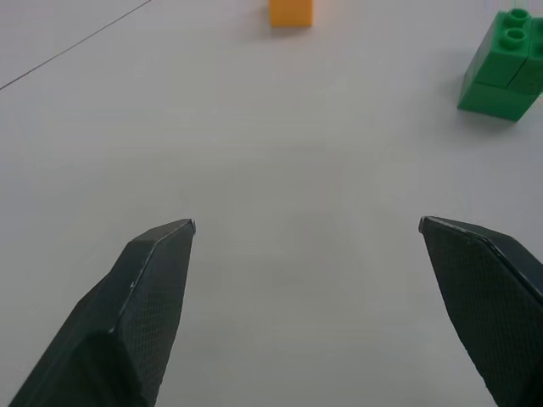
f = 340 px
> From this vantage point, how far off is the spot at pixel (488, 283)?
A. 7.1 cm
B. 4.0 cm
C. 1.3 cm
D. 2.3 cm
A
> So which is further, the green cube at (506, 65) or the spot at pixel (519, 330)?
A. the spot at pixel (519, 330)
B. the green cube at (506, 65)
B
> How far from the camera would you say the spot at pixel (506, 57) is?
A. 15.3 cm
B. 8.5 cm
A
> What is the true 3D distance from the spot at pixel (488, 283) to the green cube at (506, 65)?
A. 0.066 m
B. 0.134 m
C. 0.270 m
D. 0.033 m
B
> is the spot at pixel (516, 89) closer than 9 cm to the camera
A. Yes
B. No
B
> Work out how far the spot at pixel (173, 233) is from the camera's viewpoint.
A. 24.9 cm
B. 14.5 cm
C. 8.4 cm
C
